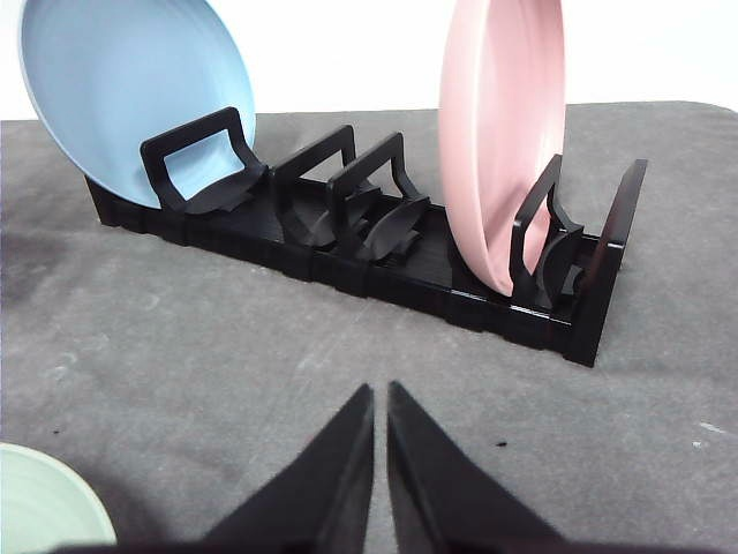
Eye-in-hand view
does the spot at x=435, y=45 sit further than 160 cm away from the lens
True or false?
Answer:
False
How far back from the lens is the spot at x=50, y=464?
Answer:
~21.8 cm
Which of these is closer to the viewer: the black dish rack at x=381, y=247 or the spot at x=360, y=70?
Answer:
The black dish rack at x=381, y=247
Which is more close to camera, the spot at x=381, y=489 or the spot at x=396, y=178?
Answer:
The spot at x=381, y=489
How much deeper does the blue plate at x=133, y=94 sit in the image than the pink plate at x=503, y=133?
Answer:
~7.7 cm
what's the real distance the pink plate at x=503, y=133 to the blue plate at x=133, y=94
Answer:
~29.5 cm
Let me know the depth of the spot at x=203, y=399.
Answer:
~27.9 cm
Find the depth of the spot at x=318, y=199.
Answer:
~44.9 cm
